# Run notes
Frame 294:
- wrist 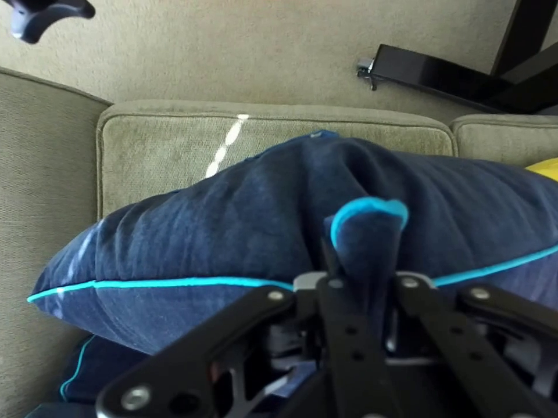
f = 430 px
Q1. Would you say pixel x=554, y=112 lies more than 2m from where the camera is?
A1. no

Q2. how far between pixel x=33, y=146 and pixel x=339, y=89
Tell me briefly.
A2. My estimate is 0.762m.

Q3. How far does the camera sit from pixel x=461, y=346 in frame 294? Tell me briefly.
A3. Pixel x=461, y=346 in frame 294 sits about 0.092m away.

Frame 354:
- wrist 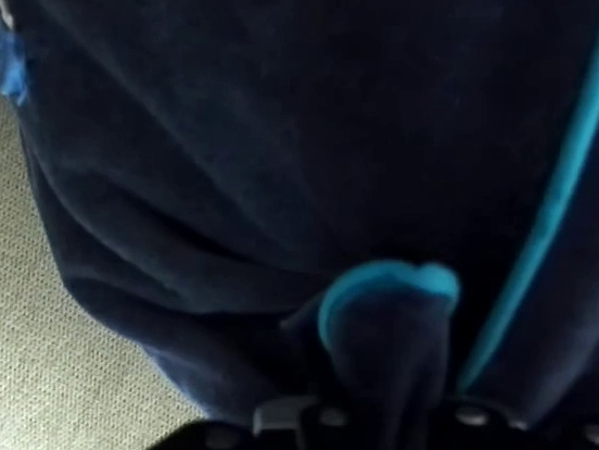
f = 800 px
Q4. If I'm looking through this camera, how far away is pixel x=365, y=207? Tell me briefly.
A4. Estimated at 0.156m.

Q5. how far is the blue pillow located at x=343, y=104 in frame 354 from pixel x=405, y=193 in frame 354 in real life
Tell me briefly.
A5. About 0.021m.

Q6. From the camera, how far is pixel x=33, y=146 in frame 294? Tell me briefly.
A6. Pixel x=33, y=146 in frame 294 sits about 0.560m away.

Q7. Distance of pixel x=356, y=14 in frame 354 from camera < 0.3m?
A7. yes

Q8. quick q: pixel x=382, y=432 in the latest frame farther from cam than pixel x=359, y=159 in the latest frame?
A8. no

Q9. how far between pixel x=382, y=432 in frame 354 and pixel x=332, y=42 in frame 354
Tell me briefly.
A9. Around 0.073m, point to point.

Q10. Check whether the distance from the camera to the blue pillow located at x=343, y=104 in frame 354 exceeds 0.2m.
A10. no

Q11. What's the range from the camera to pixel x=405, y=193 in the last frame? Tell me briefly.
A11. Estimated at 0.156m.

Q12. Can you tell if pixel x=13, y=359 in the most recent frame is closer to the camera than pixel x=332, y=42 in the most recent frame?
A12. no

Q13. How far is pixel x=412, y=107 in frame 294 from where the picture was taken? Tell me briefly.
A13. Looks like 1.098m.

